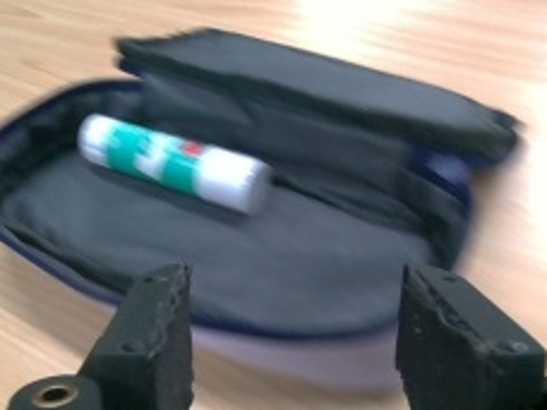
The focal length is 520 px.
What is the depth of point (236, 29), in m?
0.38
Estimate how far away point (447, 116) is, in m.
0.24
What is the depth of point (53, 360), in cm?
22.1
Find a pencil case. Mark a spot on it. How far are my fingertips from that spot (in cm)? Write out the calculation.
Where the fingertips would meet: pixel (294, 303), depth ≈ 11.2 cm
Pencil case: pixel (373, 140), depth ≈ 22.5 cm
Ahead = object depth - fingertip depth = 22.5 - 11.2 = 11.3 cm
Right of the fingertips ≈ 4.3 cm
Down from the fingertips ≈ -6.4 cm
Total distance = √(ahead² + right² + down²) = √(11.3² + 4.3² + (-6.4)²) = 13.7 cm
